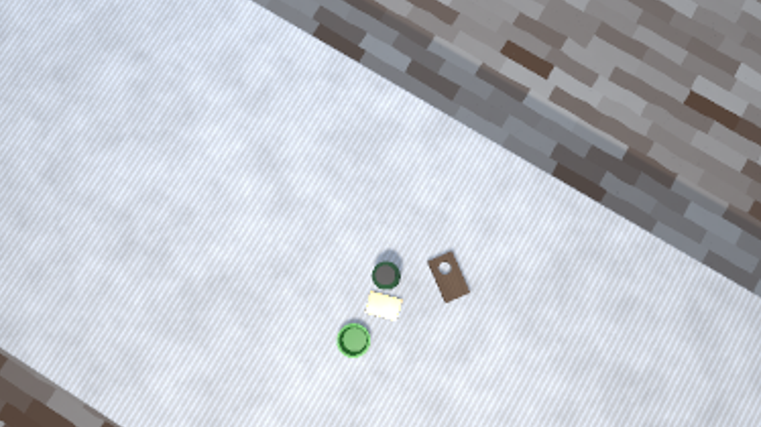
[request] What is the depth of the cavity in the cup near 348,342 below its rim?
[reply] 3.0 centimeters
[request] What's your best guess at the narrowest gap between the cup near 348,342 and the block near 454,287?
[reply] 13.3 centimeters
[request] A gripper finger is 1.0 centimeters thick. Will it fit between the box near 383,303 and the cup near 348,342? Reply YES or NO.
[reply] YES
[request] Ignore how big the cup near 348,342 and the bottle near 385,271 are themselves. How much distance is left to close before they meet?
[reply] 6.6 centimeters
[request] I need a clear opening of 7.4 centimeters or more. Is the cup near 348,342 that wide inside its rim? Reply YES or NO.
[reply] NO
